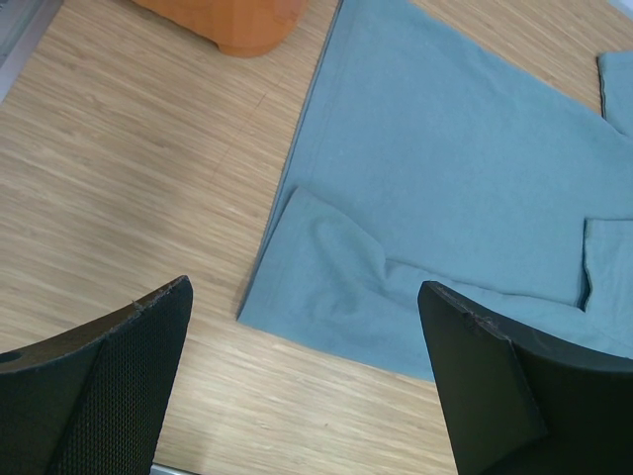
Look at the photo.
How far does the point at 441,367 sit from the point at 150,28? Answer in a sentence. -> The real-world distance between the point at 150,28 and the point at 441,367 is approximately 36.6cm.
How far does the point at 285,195 sit from the point at 271,363? Answer in a sentence. -> The real-world distance between the point at 271,363 and the point at 285,195 is approximately 15.4cm.
How far does the point at 407,179 sit from the point at 559,223? Answer in a sentence. -> The real-world distance between the point at 559,223 and the point at 407,179 is approximately 20.8cm.
whether the point at 76,256 is farther from the viewer than the point at 441,367 -> Yes.
Please tell me the depth of the point at 285,195 as seen from the camera. Answer in a sentence. -> The distance between the lens and the point at 285,195 is 36.4cm.
